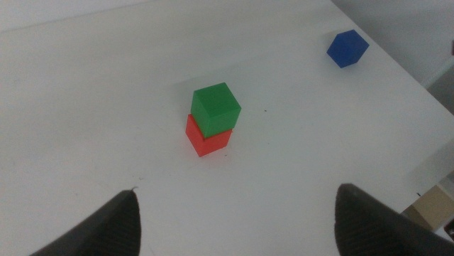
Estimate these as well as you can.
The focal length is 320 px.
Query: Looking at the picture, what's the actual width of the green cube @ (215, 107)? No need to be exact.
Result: ~65 mm
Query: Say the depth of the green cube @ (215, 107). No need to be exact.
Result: ~424 mm
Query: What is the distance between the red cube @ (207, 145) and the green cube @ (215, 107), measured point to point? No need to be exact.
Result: ~72 mm
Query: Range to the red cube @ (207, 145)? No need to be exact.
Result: ~471 mm
